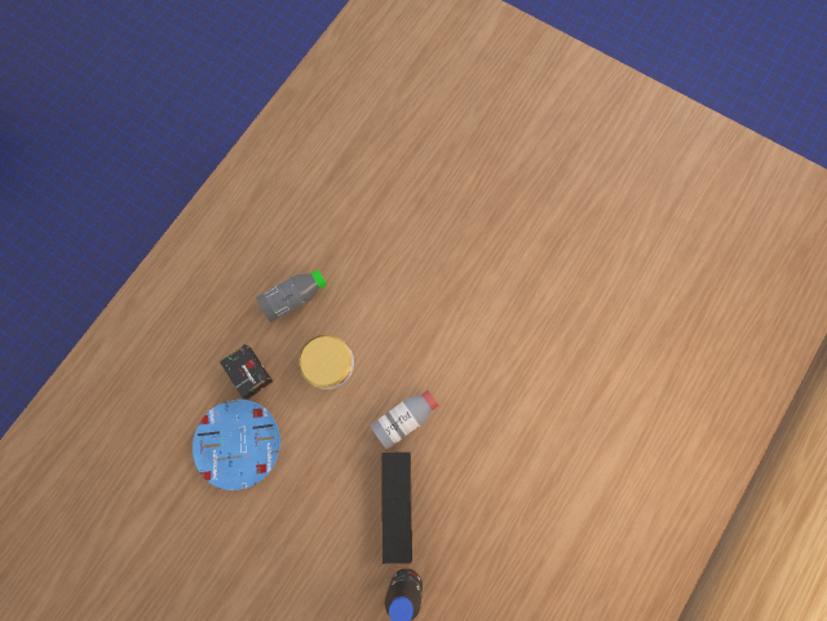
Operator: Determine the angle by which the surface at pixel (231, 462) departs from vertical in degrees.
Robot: 90 deg
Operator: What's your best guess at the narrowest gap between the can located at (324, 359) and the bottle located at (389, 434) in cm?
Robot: 8 centimetres
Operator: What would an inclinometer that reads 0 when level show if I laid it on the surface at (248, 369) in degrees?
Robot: 0 deg
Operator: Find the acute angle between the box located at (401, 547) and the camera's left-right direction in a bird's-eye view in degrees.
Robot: 89 deg
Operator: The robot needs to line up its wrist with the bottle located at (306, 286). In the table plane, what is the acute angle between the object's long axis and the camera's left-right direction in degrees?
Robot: 30 deg
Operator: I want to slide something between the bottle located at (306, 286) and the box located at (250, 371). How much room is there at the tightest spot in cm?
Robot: 5 centimetres
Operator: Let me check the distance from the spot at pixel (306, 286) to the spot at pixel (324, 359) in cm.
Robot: 12 centimetres
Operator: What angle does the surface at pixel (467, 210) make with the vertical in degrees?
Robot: 90 deg
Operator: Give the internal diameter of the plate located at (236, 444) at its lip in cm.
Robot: 14 centimetres
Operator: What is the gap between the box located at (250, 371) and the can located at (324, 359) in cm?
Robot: 5 centimetres
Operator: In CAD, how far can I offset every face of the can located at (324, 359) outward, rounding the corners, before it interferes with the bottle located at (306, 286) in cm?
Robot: 6 centimetres
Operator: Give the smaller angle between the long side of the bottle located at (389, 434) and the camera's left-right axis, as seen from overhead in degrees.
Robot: 35 deg
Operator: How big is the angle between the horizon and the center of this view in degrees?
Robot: 76 deg
